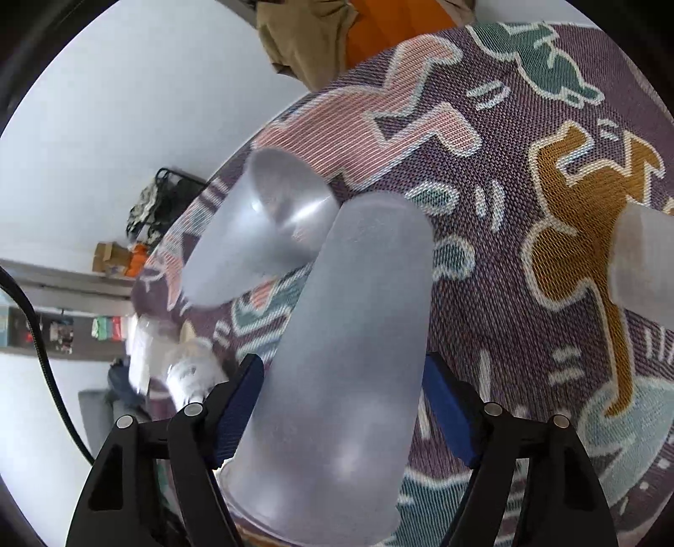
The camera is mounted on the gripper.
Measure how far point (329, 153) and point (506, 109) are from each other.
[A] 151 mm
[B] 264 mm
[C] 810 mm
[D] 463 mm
A
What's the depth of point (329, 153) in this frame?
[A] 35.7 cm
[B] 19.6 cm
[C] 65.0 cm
B
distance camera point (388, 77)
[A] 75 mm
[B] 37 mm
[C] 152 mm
C
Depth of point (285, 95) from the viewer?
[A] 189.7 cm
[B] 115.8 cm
B
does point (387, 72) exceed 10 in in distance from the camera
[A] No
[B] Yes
A
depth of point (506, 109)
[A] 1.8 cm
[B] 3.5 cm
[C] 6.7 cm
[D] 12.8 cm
D
